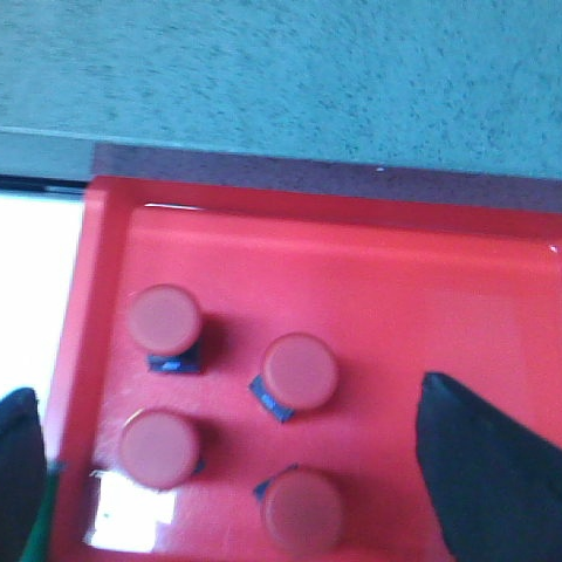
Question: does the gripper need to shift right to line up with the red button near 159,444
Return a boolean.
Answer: false

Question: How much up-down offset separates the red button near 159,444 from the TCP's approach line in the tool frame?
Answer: 100 millimeters down

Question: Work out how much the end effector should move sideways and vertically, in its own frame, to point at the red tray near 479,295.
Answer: 157 millimeters to the right, 75 millimeters down

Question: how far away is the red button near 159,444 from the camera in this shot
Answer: 268 millimeters

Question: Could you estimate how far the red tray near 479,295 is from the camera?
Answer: 367 millimeters

